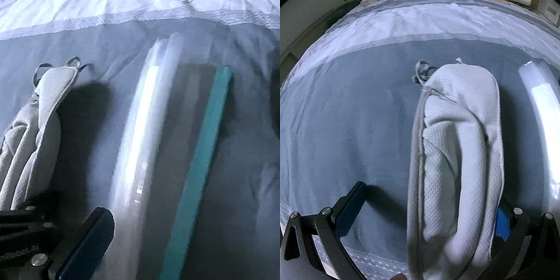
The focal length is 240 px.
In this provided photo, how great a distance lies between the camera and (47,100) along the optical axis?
19.1cm

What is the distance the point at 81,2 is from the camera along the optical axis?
13.02 inches

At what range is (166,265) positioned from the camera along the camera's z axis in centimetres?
12.9

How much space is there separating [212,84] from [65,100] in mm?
135

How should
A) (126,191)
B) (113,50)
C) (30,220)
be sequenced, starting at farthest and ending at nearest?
(113,50), (126,191), (30,220)

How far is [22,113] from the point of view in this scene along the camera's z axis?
0.200 metres

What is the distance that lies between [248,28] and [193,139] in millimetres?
145

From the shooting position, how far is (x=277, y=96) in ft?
0.513

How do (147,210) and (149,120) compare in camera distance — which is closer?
(147,210)

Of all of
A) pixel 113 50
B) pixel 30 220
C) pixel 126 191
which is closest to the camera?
pixel 30 220

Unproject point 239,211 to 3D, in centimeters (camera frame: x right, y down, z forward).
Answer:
(5.9, 4.5, 13.5)

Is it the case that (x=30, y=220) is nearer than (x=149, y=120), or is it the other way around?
(x=30, y=220)

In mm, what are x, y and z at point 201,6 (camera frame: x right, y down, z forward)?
(64, -163, 255)

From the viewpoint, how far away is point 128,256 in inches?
5.57

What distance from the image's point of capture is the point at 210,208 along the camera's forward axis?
141 millimetres

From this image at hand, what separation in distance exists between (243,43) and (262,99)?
0.072m

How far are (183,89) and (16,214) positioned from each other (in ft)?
0.511

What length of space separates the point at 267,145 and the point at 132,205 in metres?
0.102

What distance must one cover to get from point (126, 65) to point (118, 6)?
5.08 inches

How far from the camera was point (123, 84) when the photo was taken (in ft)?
0.699

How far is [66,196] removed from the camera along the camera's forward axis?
0.576ft

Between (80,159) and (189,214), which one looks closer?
(189,214)

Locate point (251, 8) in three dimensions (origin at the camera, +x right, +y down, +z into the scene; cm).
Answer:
(12.1, -15.9, 23.5)
